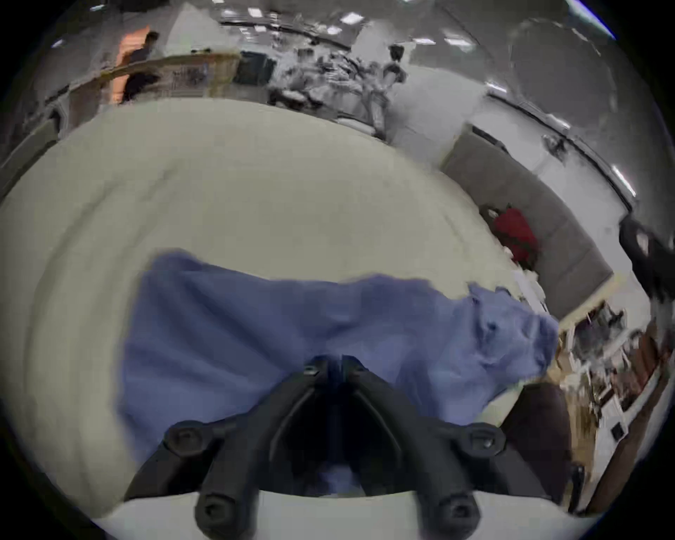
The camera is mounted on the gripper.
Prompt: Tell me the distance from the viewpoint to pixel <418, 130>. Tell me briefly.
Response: The z-distance from the camera to pixel <418, 130> is 7.5 ft.

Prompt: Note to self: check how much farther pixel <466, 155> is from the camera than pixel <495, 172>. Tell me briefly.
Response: Relative to the camera, pixel <466, 155> is deeper than pixel <495, 172> by 0.5 ft.

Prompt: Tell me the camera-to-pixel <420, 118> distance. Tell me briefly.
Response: The distance from the camera to pixel <420, 118> is 7.2 ft.

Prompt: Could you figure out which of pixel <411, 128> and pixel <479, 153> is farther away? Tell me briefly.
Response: As for pixel <411, 128> and pixel <479, 153>, the farther away is pixel <411, 128>.

